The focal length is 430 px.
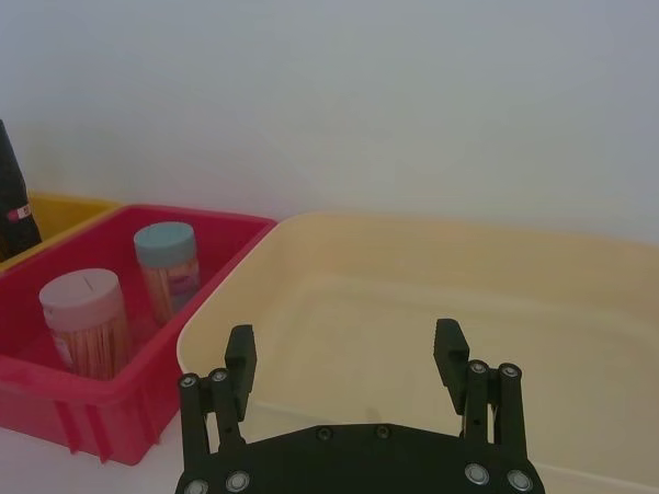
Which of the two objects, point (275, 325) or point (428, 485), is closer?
point (428, 485)

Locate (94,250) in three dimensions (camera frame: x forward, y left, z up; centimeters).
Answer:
(41.0, 22.6, -0.3)

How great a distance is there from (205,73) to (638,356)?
43.5cm

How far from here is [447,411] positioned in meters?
0.303

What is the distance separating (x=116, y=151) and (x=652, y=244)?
0.511 metres

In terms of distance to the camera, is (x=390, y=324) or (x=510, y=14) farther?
(x=390, y=324)

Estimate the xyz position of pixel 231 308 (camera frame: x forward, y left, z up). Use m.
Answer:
(0.307, 0.069, -0.044)

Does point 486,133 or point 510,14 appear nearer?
point 510,14

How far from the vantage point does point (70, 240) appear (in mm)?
385

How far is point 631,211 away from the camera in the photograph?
1.135ft

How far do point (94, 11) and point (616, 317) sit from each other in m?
0.540

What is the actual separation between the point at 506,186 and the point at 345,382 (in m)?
0.211

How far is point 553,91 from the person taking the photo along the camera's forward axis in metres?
0.331

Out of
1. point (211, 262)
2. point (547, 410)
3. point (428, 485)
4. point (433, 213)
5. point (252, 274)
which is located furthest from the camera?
point (211, 262)

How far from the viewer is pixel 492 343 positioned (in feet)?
1.125

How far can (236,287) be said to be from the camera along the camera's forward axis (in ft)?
1.042

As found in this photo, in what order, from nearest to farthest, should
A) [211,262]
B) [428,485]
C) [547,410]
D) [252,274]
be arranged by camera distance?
[428,485]
[547,410]
[252,274]
[211,262]

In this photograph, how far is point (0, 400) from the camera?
0.857ft

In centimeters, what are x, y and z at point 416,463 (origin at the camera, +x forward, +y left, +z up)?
(10.3, -2.1, -5.2)

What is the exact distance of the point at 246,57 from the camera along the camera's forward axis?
384 millimetres

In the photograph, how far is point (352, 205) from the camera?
419 mm

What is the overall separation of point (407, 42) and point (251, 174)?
192 mm

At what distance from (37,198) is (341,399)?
0.418m
